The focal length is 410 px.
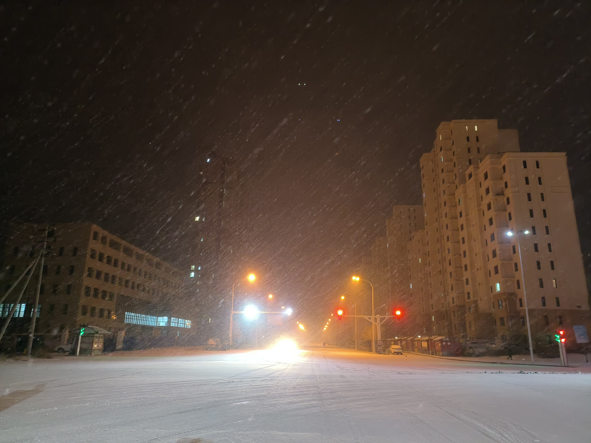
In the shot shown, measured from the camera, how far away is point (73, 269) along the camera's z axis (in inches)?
2370

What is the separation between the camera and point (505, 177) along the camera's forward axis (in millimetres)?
58062

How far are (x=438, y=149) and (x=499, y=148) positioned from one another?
1058cm

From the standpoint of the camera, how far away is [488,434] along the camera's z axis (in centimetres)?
657

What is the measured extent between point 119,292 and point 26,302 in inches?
598

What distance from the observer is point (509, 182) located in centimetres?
5697

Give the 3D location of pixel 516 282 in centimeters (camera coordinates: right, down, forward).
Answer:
(2921, 808, 5453)

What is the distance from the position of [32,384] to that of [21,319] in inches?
2129

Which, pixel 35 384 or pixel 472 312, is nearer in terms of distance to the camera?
pixel 35 384

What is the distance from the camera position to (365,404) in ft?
30.5

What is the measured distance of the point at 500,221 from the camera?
5738 cm

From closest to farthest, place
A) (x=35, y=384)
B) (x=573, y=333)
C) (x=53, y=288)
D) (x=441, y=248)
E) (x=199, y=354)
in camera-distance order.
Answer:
(x=35, y=384) < (x=199, y=354) < (x=573, y=333) < (x=53, y=288) < (x=441, y=248)

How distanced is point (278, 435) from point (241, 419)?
127cm

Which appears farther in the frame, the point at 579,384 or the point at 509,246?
the point at 509,246

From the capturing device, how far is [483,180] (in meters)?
62.5

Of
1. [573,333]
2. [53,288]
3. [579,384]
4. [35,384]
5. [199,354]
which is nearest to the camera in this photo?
[35,384]

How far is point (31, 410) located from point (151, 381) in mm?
5400

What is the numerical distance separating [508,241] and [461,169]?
19.3m

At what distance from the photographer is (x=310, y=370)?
19.0m

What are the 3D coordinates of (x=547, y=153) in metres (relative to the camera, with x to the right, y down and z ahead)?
(34.88, -9.43, 56.97)

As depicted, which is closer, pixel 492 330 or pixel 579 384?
pixel 579 384

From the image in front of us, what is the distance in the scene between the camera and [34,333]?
49000 mm

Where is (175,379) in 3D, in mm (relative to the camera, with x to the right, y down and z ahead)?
(-4031, 5317, 13859)
